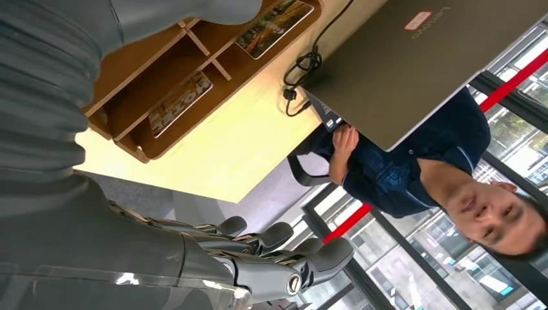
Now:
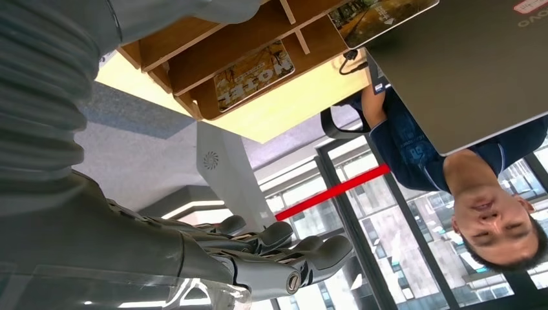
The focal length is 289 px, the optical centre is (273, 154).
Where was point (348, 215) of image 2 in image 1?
[353, 268]
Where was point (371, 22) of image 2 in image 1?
[268, 36]
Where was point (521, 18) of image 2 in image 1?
[412, 32]
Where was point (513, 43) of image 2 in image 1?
[415, 51]
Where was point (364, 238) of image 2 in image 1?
[377, 290]
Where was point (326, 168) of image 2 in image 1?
[316, 225]
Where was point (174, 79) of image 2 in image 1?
[112, 124]
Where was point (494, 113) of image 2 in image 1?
[419, 105]
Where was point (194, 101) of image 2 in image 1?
[139, 147]
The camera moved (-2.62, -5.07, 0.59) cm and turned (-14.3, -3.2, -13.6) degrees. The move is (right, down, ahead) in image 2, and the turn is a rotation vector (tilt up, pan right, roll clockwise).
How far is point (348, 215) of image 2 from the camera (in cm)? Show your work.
Match in image 1: (353, 268)
Lens distortion: small
Without the rotation = (353, 268) rotated by (14.3, 3.2, 13.6) degrees = (345, 208)
Parallax in y = 208 - 215 = -7 px, too small to triangulate
Depth ≈ 354.1 cm
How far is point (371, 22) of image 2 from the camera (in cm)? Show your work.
Match in image 1: (268, 36)
Lens distortion: small
Without the rotation = (268, 36) rotated by (14.3, 3.2, 13.6) degrees = (326, -55)
Parallax in y = -55 - 22 = -77 px
Pixels from centre = -55 - 154 = -209 px
Depth = (focal length * move down - pixels from centre * move ahead) / parallax = (289 * (-5.07) - (-209) * 0.59) / (-77) = (-1465.23 - (-123.31)) / (-77) = -1341.92 / (-77) = 17.4 cm
